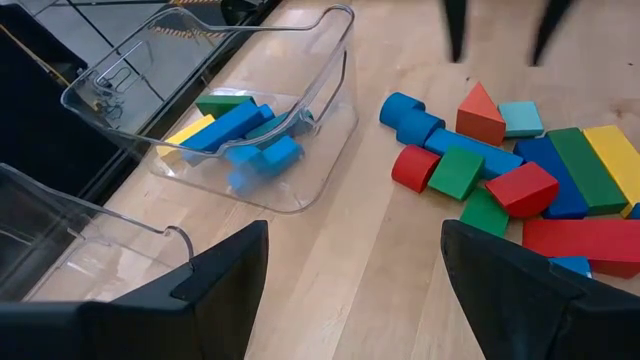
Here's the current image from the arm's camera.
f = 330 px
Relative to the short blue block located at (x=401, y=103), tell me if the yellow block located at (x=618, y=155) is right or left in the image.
right
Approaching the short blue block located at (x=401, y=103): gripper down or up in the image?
up
